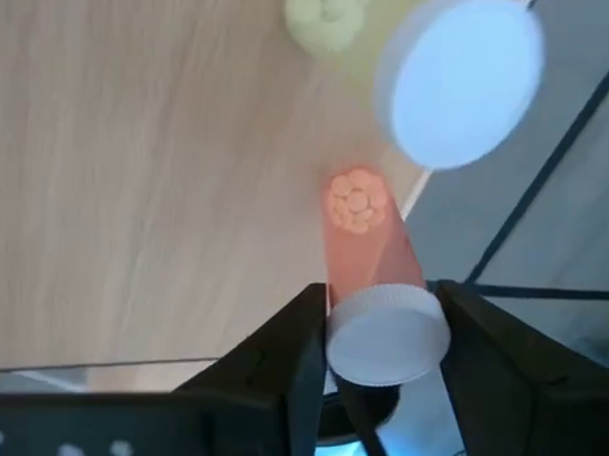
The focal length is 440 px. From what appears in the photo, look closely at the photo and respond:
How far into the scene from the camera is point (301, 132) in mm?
129

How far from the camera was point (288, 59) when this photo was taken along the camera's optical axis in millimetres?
115

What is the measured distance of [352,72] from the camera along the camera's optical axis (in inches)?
4.71

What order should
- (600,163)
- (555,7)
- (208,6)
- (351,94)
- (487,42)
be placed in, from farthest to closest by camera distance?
(600,163)
(555,7)
(351,94)
(208,6)
(487,42)

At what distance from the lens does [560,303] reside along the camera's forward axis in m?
1.87

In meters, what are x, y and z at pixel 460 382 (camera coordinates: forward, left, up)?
(0.087, -0.032, -0.031)

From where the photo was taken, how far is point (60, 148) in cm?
11.0

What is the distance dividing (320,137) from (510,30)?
3.02 inches

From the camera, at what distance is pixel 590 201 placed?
5.023 ft

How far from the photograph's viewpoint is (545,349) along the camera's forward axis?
0.07 metres

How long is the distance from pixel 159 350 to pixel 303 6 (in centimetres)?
13.0

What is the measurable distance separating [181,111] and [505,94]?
80 mm

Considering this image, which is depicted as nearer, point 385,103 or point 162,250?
point 385,103

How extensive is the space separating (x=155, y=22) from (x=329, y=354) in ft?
0.27

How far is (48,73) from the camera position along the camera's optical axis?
10.0cm

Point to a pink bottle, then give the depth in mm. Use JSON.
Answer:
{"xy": [367, 251], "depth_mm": 104}

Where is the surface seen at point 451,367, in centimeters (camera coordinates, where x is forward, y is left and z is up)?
(9.2, -3.2, -3.0)

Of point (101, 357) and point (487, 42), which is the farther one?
point (101, 357)
